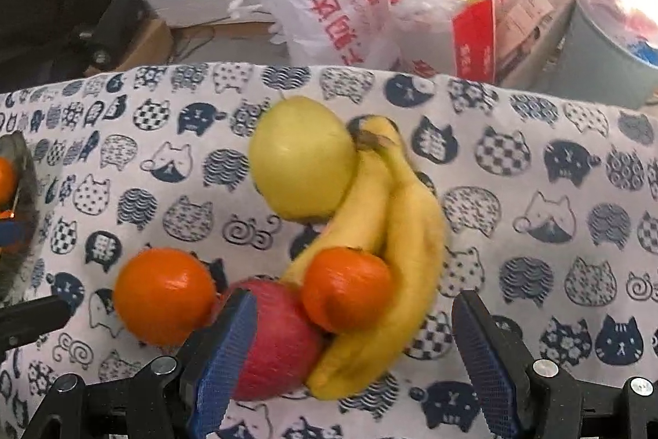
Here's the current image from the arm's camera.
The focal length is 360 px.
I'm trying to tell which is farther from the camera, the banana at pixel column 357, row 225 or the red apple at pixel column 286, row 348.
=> The banana
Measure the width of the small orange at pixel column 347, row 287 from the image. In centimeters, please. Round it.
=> Around 4 centimetres
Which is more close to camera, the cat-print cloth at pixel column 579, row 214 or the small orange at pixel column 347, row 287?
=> The small orange
